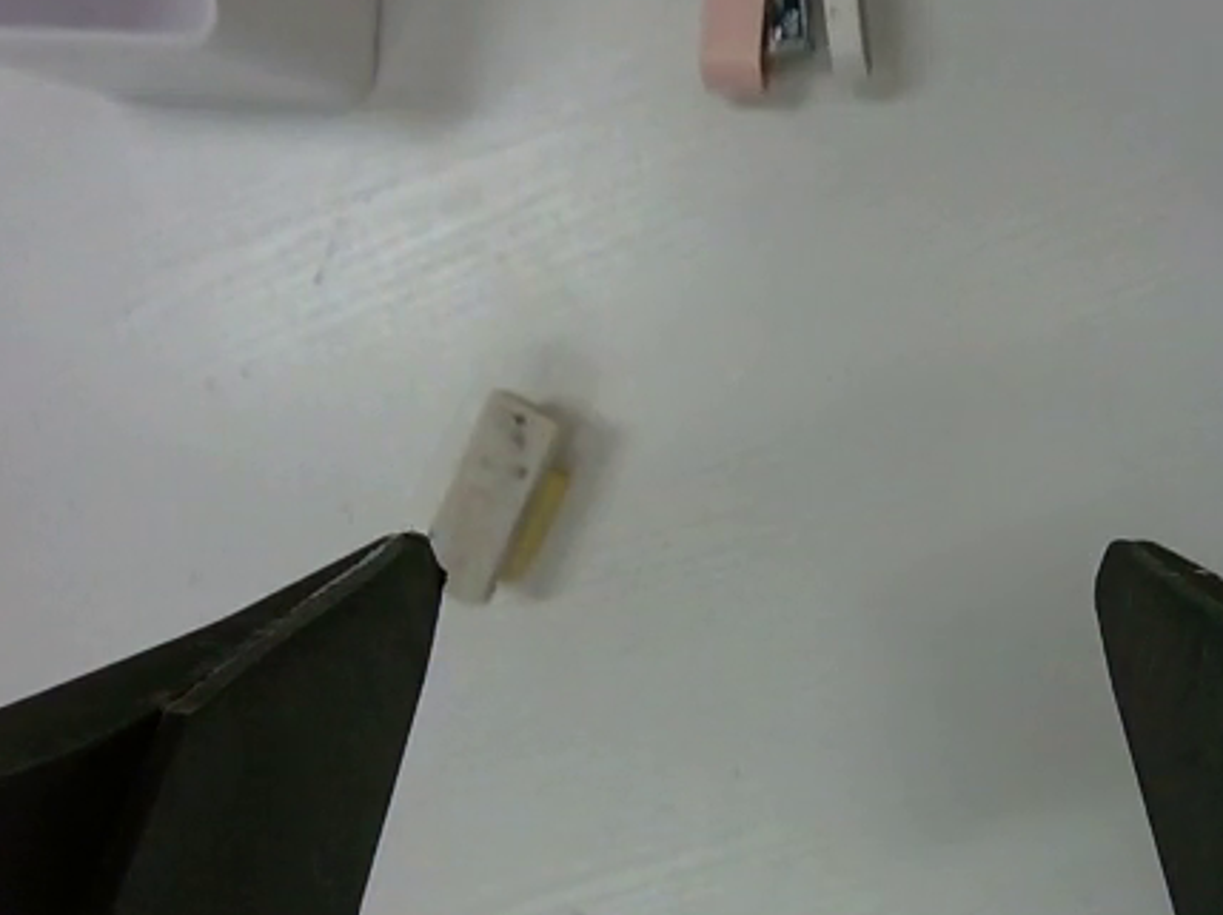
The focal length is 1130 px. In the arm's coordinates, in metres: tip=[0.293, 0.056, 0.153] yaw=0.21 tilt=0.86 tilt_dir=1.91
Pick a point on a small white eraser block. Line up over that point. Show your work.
Small white eraser block: at (514, 451)
Where the gripper would land: (858, 481)
Offset right in the picture ≈ -0.086 m
Offset up in the picture ≈ 0.009 m
Picture right, in the arm's axes = (cos(yaw), sin(yaw)) = (cos(0.21), sin(0.21)) = (0.978, 0.208)
Picture up, in the arm's axes = (-sin(yaw), cos(yaw)) = (-0.208, 0.978)
Move = offset right × picture right + offset up × picture up = -0.086 × (0.978, 0.208) + 0.009 × (-0.208, 0.978) = (-0.086, -0.009) m
New position = tip + move = (0.293, 0.056) + (-0.086, -0.009) = (0.207, 0.047) m
Length of the move = √((-0.086)² + (-0.009)²) = 0.086 m
Lined up before moving (within 0.02 m)? 0.086 ≥ 0.02, so no
